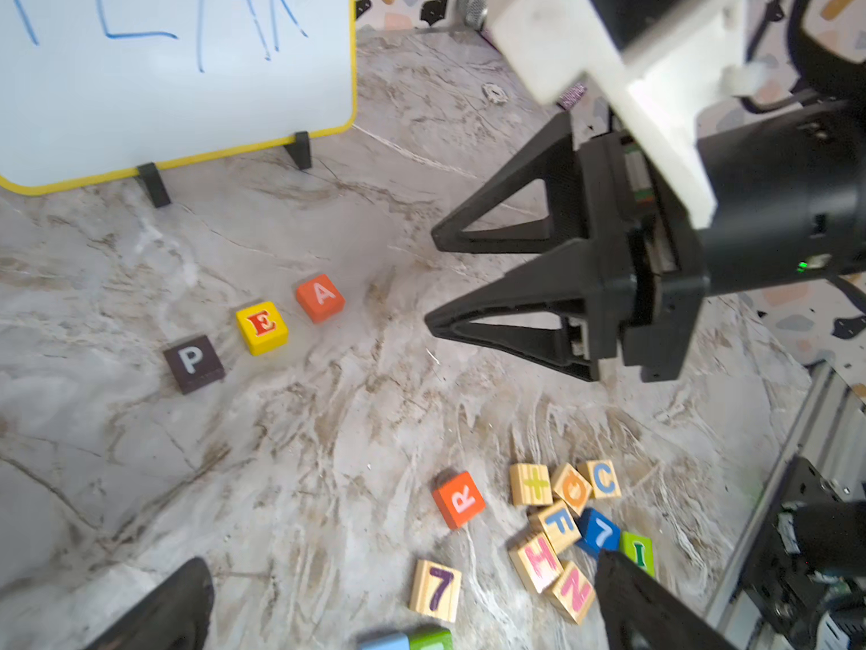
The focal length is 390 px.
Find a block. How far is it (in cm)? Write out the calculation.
Pixel: (264, 329)
Endpoints: (243, 335), (282, 319)
Size in pixels = √((282 − 243)² + (335 − 319)²) = 42 px
Real size ≈ 3.0 cm
Depth = focal length × real size / size in pixels = 390 × 3.0 / 42 = 27.9 cm
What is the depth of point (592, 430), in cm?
37.7
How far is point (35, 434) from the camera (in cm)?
23.6
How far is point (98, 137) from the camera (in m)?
0.282
